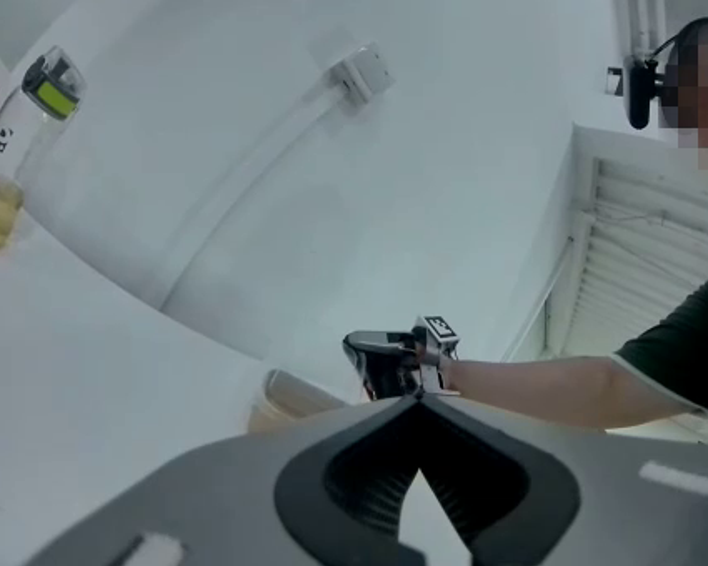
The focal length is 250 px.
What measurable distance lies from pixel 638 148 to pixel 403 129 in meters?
1.41

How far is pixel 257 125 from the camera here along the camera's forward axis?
35.7 cm

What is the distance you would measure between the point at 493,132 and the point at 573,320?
14.410 feet

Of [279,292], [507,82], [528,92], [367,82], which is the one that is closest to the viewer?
[367,82]

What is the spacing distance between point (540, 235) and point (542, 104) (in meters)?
0.75

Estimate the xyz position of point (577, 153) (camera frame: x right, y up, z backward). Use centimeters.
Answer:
(134.2, 83.7, -105.2)

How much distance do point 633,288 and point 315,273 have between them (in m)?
3.23

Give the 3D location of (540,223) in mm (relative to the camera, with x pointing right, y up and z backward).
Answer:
(992, 330, -1087)

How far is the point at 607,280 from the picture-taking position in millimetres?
1913

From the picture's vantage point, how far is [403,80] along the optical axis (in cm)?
42.7

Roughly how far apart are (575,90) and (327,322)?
166.0 centimetres

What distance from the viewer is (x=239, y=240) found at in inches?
16.55

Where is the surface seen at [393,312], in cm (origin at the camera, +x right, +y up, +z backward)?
(10.9, -8.2, -69.5)

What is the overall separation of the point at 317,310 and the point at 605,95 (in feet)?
6.59

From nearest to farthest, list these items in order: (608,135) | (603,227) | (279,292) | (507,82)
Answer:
(279,292), (507,82), (608,135), (603,227)

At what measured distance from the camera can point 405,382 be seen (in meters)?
0.37

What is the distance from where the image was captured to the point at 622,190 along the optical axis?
110.8 centimetres

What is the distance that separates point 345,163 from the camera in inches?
17.99

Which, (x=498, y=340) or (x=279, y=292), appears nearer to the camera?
(x=279, y=292)

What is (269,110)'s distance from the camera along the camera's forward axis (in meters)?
0.35

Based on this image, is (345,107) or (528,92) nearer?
(345,107)

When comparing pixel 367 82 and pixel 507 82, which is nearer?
pixel 367 82

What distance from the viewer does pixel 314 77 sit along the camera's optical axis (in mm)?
358
